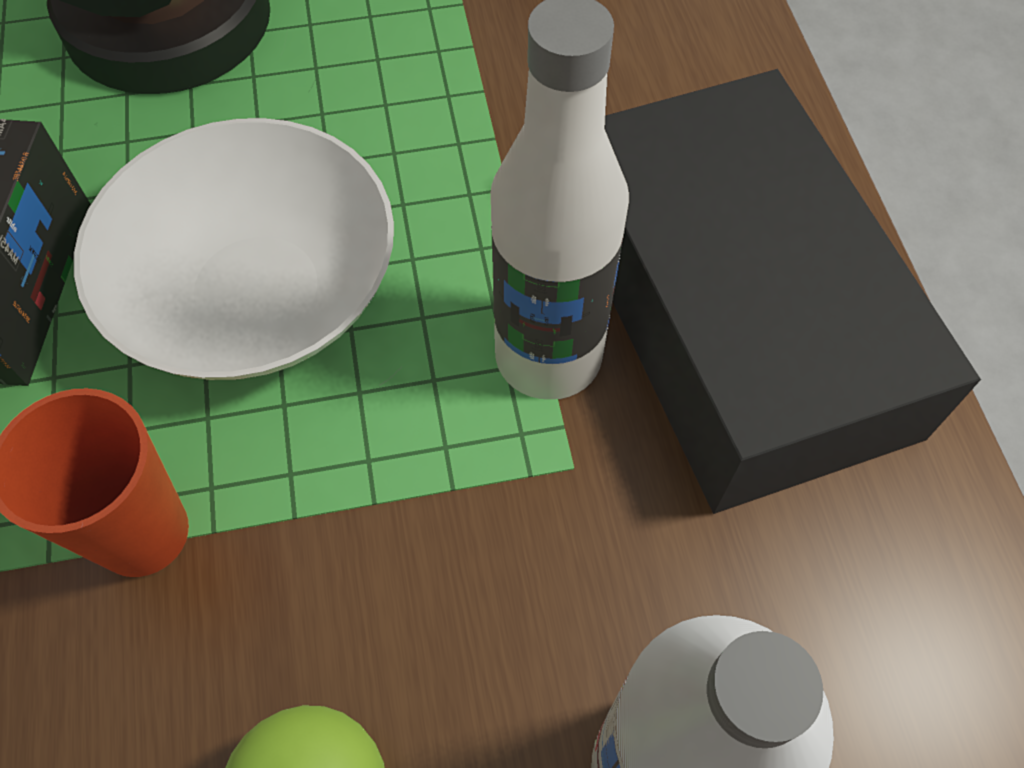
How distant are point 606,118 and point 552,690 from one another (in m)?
0.30

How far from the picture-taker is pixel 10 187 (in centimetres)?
50.7

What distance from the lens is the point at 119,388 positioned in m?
0.54

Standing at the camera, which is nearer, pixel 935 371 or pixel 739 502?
pixel 935 371

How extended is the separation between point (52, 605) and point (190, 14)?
37.2 centimetres

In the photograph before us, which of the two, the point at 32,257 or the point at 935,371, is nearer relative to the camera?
the point at 935,371

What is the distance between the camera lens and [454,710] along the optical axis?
45.9 cm

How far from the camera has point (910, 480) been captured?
1.683 feet

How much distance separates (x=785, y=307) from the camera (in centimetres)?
48.0

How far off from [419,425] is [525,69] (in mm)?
269

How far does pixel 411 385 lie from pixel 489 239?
107mm

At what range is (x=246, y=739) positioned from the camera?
0.41 meters

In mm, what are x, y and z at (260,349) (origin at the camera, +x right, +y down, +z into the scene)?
(-139, -19, 542)

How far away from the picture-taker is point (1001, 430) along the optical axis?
122.5 centimetres

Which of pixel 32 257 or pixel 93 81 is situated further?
pixel 93 81

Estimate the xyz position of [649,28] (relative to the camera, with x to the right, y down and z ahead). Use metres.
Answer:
(0.094, -0.243, 0.668)

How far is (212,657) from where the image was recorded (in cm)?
47.0
